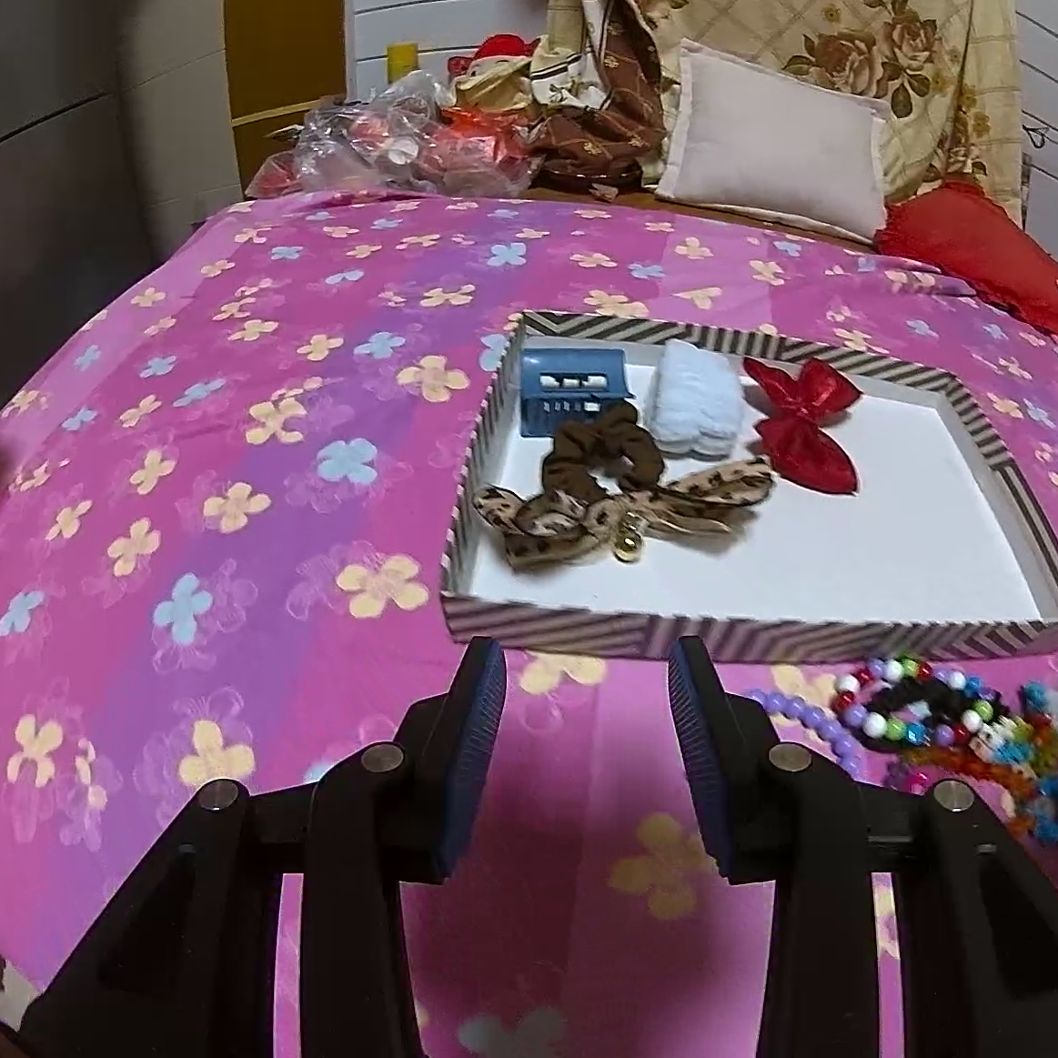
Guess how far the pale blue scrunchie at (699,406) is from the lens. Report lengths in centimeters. about 29.4 centimeters
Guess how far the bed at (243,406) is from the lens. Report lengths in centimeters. about 32.9 centimeters
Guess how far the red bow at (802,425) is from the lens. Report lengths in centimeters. about 31.5 centimeters
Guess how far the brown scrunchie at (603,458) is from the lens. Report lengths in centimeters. about 27.4 centimeters
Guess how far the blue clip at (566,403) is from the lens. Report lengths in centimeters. about 30.4 centimeters
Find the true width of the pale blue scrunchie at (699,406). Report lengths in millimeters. about 53 millimeters
